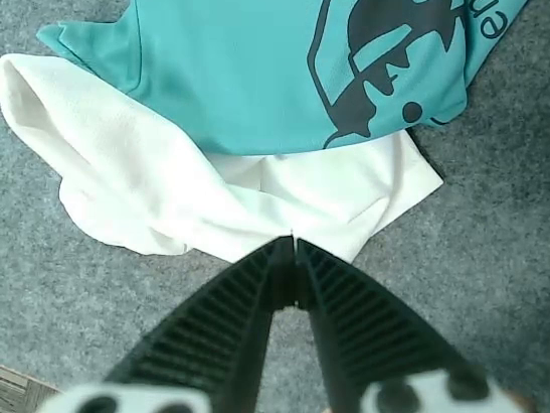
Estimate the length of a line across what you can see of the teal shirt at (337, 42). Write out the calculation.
True size ≈ 21.7 cm
Opposite edges: (44, 42), (496, 42)
Apparent size = 496 - 44 = 452 px
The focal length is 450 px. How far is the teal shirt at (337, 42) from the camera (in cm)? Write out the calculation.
Distance from the camera = focal length · true size / apparent size = 450 · 21.7 / 452 = 21.6 cm
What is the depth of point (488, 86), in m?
0.237
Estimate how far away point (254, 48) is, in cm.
22.0
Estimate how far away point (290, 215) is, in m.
0.216
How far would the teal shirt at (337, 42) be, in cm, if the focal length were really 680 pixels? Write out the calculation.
Distance from the camera = focal length · true size / apparent size = 680 · 21.7 / 452 = 32.6 cm
